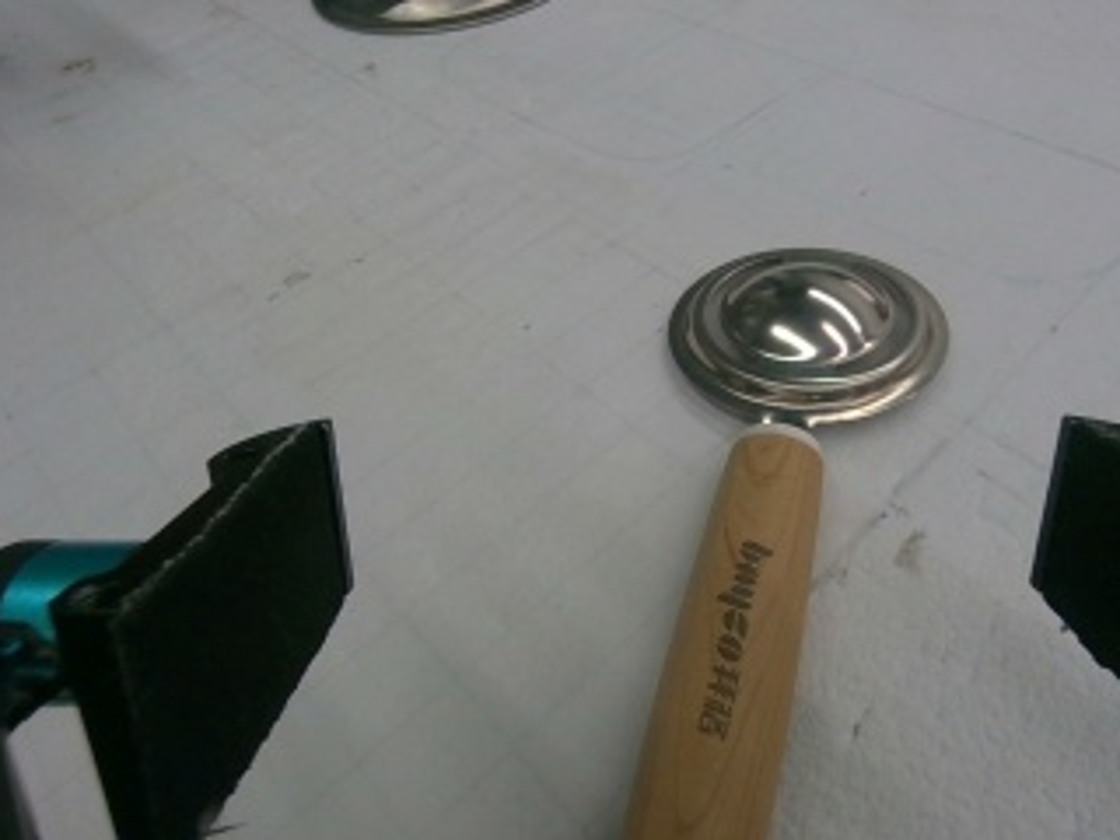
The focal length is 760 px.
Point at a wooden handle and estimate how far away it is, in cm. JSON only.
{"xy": [719, 715], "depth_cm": 12.8}
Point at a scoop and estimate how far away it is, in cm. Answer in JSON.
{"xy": [806, 327], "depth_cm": 20.3}
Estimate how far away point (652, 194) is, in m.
0.258
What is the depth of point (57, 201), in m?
0.293
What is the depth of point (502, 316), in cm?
22.6
